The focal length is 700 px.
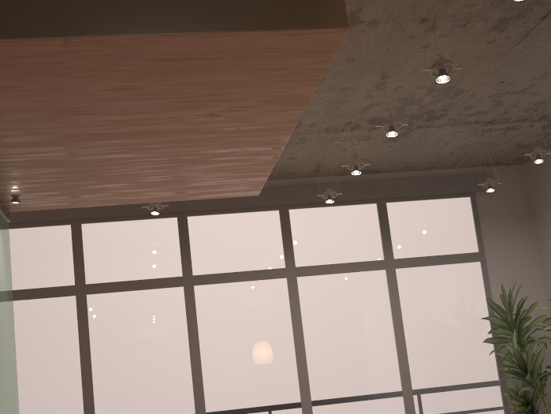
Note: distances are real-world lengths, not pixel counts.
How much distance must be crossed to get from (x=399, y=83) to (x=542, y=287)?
335 cm

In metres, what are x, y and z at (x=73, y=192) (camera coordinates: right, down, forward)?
(-1.19, -0.09, 4.07)

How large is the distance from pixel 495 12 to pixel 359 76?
987mm

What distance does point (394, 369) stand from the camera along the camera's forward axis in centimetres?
678

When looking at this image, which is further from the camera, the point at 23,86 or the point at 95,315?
the point at 95,315

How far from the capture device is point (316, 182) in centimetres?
716

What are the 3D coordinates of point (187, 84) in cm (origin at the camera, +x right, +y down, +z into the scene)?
(-36, -49, 287)

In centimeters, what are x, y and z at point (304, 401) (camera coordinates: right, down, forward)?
(28, 186, 654)

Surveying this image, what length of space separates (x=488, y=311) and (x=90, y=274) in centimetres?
399

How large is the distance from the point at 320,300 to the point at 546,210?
8.19ft

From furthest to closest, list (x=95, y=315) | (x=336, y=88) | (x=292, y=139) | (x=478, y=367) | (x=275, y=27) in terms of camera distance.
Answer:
(x=478, y=367)
(x=95, y=315)
(x=292, y=139)
(x=336, y=88)
(x=275, y=27)

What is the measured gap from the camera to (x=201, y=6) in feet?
8.23

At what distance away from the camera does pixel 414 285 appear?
705 centimetres

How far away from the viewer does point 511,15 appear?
171 inches

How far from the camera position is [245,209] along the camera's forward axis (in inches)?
273

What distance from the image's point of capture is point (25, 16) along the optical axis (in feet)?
7.83

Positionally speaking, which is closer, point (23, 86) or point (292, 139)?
point (23, 86)

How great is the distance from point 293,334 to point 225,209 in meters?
1.40

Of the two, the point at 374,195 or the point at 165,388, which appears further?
the point at 374,195

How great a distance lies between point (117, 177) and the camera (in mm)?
3913

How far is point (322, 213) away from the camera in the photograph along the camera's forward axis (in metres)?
7.08

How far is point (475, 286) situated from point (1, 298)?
491cm

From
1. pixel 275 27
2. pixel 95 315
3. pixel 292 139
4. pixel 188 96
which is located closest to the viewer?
pixel 275 27
